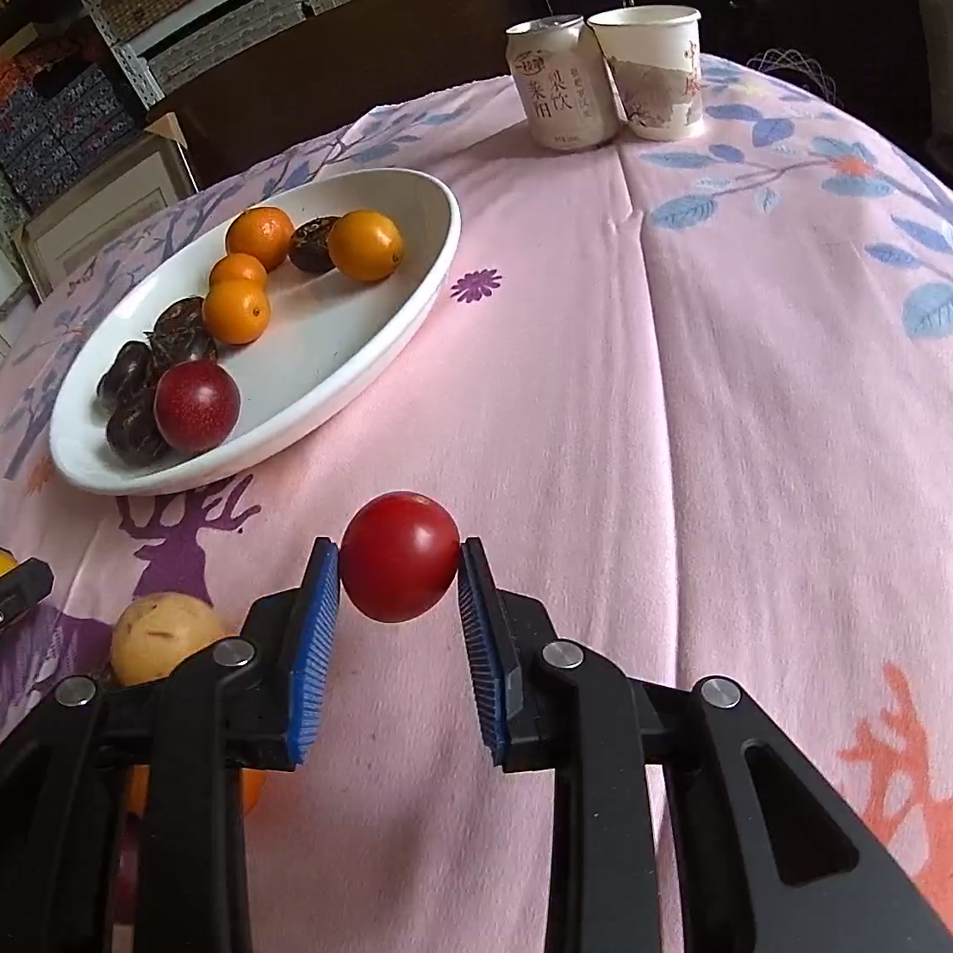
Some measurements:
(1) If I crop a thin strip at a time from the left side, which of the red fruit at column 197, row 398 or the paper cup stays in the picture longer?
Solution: the paper cup
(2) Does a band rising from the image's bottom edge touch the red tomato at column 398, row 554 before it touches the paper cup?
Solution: yes
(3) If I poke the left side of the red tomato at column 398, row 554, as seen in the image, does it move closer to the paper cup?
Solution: yes
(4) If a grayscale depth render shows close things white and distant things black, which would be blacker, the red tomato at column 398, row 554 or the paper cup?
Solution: the paper cup
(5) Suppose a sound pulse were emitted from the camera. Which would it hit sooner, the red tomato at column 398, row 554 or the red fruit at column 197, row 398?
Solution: the red tomato
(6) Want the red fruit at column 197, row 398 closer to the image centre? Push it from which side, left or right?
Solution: left
